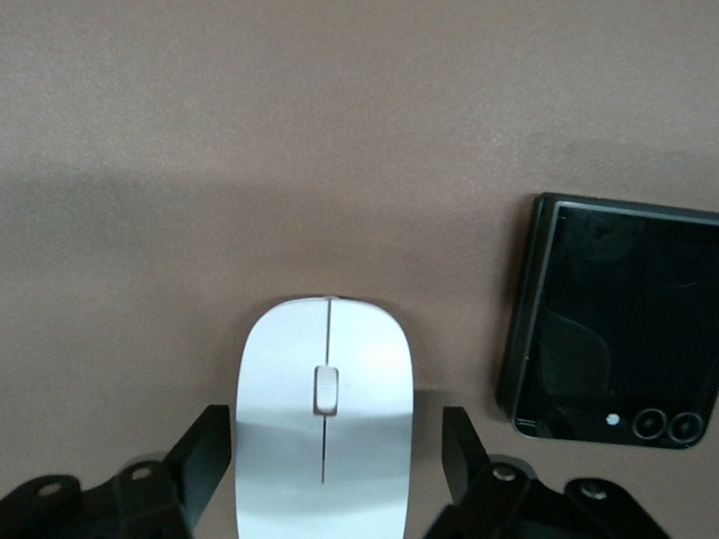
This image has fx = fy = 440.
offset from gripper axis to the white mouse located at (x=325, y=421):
0.1 cm to the left and 1.9 cm up.
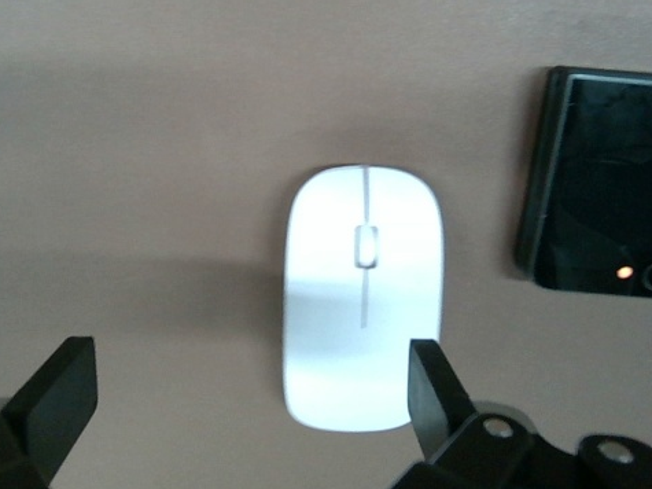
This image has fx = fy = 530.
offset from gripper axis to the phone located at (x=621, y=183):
13.2 cm to the right and 5.4 cm up.
